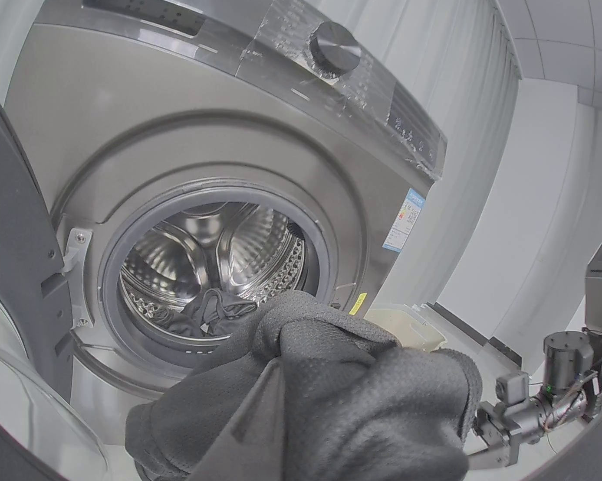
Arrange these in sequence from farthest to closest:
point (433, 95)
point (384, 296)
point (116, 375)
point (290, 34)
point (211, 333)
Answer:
point (384, 296) → point (433, 95) → point (211, 333) → point (116, 375) → point (290, 34)

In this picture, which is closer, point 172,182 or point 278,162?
point 172,182

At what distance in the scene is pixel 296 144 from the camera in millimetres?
238

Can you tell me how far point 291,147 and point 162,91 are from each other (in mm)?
141

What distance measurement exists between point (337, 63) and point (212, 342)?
466 millimetres

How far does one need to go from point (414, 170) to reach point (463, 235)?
2.132 m

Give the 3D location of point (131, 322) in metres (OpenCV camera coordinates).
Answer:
(-0.248, 0.122, 0.269)

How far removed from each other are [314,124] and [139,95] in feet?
0.573

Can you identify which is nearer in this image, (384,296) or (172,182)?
(172,182)

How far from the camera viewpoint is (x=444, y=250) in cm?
180.3

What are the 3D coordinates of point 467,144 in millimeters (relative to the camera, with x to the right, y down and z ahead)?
(1224, -699, 1354)

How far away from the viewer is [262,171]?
23.8cm

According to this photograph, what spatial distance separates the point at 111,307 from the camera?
208 millimetres

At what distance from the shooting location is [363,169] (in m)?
0.287

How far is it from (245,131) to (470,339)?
257.9 centimetres

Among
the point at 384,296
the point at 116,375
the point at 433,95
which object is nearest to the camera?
the point at 116,375

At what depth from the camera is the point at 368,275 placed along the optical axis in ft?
1.297

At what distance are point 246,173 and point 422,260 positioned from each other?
5.869 ft

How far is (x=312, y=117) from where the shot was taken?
0.225 metres

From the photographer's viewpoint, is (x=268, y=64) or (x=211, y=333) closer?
(x=268, y=64)

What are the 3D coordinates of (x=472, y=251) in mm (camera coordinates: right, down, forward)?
(1776, 115, 2009)

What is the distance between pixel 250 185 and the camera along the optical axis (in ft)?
0.765

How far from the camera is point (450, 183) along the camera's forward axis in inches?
56.02
